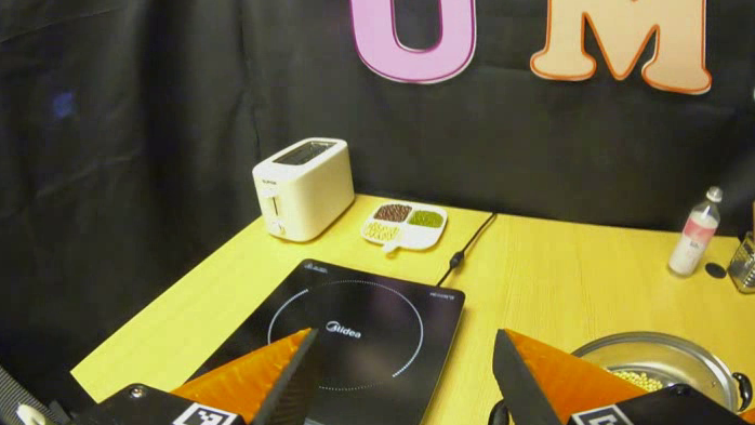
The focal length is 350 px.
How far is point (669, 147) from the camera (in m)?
0.51
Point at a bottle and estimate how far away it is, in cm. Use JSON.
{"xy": [696, 230], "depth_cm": 43.2}
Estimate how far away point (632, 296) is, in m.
0.45
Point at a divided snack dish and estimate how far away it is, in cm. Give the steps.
Location: (405, 225)
Edges: (364, 223), (443, 231)
Span in pixels = sqrt((443 - 364)^2 + (231 - 223)^2) = 79 px
Real span: about 15.5 cm
Distance from the camera = focal length * real span / span in pixels = 350 * 15.5 / 79 = 68.7 cm
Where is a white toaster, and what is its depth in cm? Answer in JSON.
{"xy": [303, 187], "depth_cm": 58.5}
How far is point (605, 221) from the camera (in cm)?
62.7
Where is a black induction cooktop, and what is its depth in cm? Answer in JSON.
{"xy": [376, 311], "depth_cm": 40.1}
